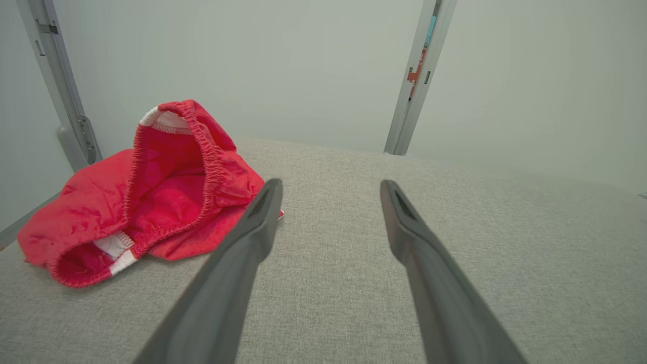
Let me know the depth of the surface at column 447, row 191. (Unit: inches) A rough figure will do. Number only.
15
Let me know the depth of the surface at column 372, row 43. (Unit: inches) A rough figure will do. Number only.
25
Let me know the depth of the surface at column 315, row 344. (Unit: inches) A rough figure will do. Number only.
7
